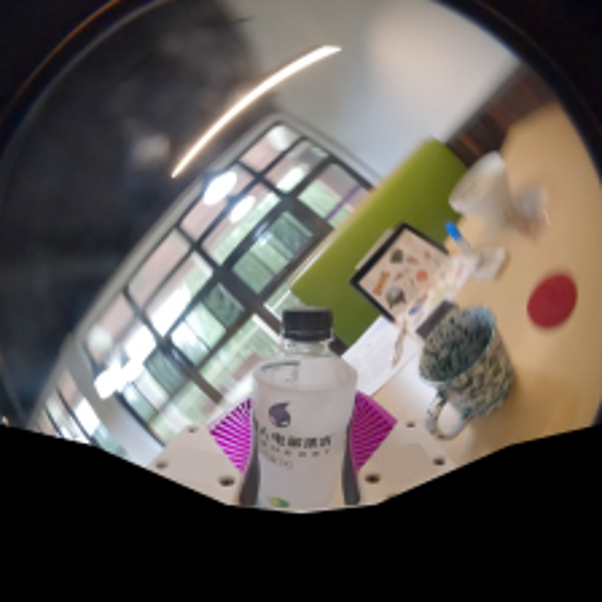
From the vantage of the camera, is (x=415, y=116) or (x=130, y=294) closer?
(x=415, y=116)

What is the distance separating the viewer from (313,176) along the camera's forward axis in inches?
120.67

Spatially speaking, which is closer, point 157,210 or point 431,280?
point 431,280

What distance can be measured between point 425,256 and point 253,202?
2987mm

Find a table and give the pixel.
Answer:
(552, 229)

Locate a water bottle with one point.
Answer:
(302, 404)

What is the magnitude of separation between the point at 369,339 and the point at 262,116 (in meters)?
3.78

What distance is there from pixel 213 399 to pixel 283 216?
9.178 ft

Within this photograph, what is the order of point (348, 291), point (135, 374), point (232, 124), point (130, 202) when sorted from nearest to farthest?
1. point (348, 291)
2. point (130, 202)
3. point (232, 124)
4. point (135, 374)

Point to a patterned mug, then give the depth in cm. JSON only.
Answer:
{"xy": [460, 353], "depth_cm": 21.5}

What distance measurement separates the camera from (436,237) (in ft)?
3.58

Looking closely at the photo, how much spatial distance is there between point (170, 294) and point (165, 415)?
1.98 meters

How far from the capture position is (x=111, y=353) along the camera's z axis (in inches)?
112.02

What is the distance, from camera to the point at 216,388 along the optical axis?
3.12m

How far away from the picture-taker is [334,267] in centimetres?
120.7

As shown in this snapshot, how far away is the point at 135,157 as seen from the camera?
1.84 m

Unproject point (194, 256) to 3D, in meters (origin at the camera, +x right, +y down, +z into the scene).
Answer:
(-1.543, -0.616, 3.085)

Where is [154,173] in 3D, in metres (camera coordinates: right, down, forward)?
(-1.917, -1.636, 2.243)

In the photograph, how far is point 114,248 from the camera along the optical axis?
2484 millimetres

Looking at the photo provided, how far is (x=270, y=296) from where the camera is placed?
3144mm
